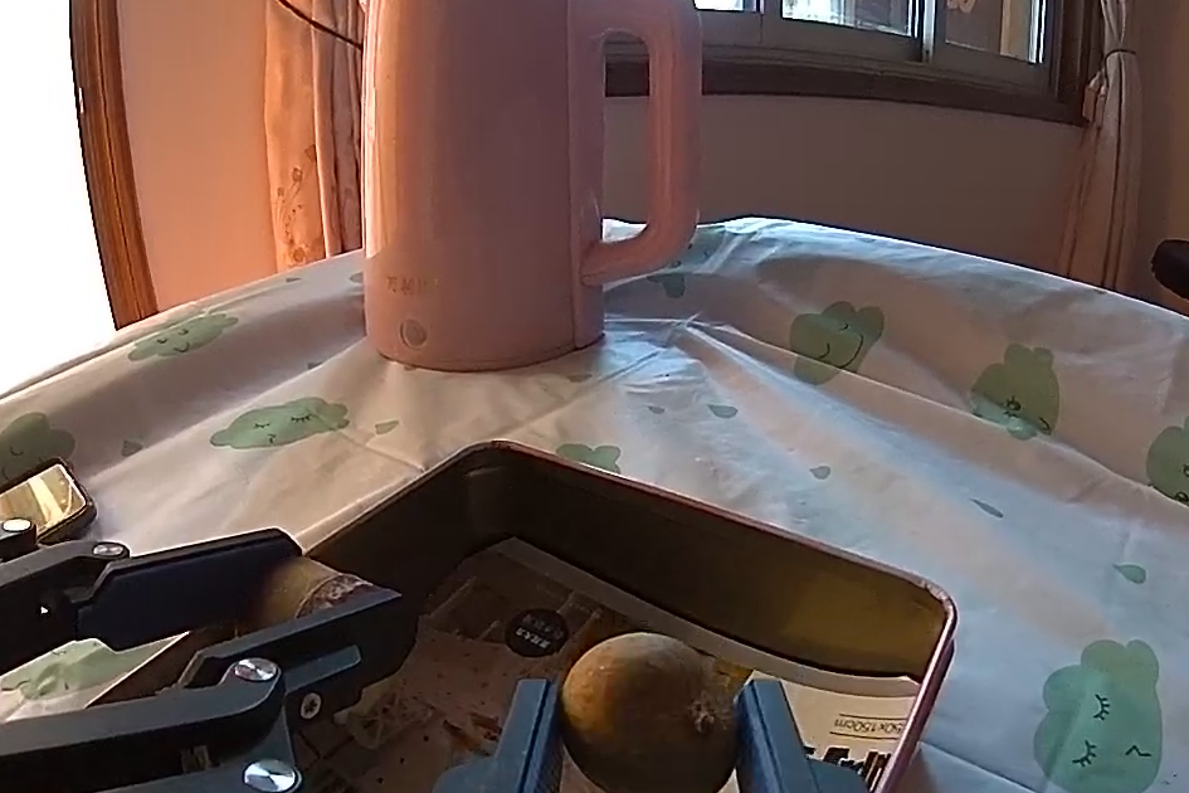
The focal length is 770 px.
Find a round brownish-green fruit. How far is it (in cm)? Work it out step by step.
Location: (649, 726)
Opposite edges: (565, 728), (732, 713)
Span in the image = sqrt((732 - 565)^2 + (728 - 713)^2) = 168 px
Physical span: about 2.5 cm
Depth = focal length * physical span / span in the image = 770 * 2.5 / 168 = 11.5 cm
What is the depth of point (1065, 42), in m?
1.678
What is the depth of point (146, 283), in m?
0.874
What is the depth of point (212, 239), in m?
0.892
